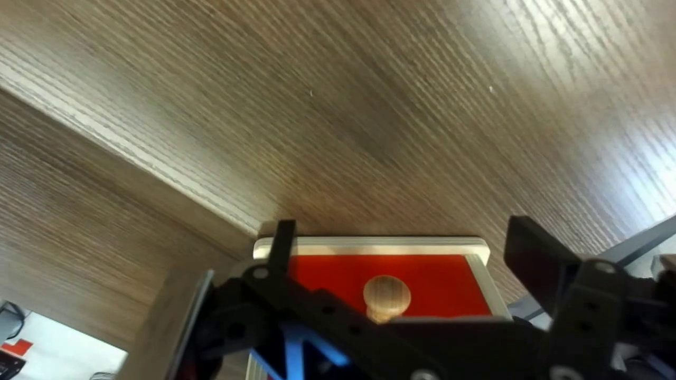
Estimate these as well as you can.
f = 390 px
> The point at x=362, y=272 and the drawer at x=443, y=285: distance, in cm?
4.7
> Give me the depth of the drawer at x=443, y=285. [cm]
22.1
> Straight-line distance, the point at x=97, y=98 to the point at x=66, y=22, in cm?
3.6
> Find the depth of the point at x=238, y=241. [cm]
25.0
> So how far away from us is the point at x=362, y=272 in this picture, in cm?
22.9
